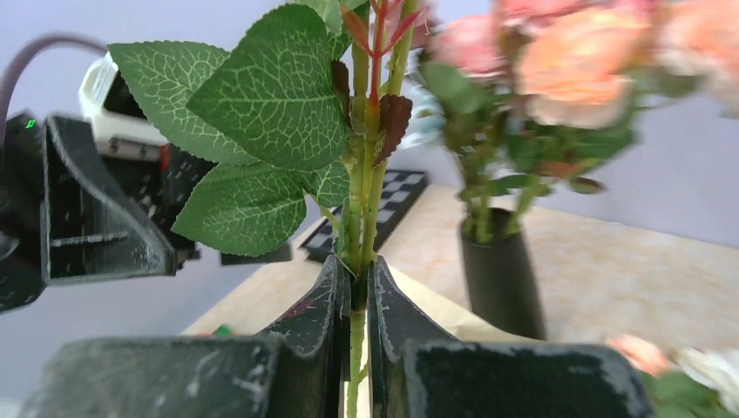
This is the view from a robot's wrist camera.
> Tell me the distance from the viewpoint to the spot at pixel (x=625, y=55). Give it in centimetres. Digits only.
21.4
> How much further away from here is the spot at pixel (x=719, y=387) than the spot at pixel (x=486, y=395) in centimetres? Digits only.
32.3
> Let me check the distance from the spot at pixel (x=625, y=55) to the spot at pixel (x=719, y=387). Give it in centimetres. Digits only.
34.4
